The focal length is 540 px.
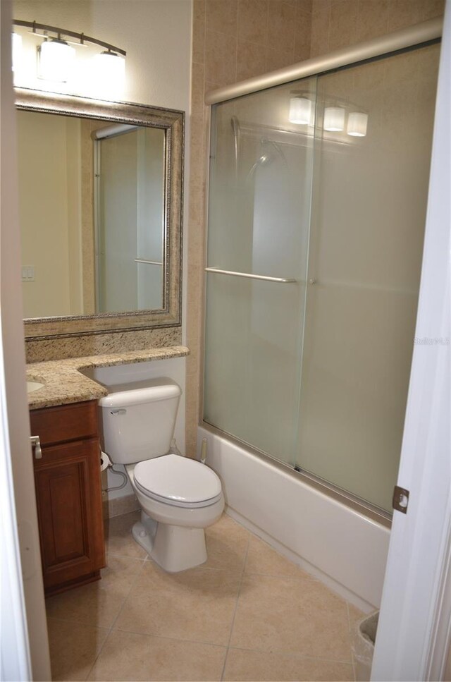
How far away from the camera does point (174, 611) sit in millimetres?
2098

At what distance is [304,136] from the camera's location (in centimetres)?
223

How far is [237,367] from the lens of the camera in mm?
2746

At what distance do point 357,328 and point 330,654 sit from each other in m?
1.18

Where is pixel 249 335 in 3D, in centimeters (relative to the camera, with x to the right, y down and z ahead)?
(12, -3, 266)

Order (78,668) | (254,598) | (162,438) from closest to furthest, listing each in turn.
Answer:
(78,668)
(254,598)
(162,438)

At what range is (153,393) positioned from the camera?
8.13ft

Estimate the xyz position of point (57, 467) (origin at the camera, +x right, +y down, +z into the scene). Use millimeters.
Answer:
(-623, 468, 1991)

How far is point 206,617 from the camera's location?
207 centimetres

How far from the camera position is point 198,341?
2.89 m

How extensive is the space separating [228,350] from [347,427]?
82 cm

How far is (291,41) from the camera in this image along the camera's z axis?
290 centimetres

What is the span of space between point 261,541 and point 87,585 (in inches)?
32.5

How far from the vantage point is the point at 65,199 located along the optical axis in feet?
7.64

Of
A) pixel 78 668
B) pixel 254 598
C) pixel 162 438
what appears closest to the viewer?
pixel 78 668

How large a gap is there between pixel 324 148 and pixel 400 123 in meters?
0.34

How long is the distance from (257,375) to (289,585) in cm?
94

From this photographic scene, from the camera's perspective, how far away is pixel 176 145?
2584 mm

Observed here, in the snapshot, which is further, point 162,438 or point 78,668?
point 162,438

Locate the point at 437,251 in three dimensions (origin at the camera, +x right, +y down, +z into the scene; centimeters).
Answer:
(43, -18, 108)

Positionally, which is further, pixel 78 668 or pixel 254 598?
pixel 254 598

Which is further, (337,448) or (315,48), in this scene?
(315,48)

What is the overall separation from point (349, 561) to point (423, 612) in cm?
97
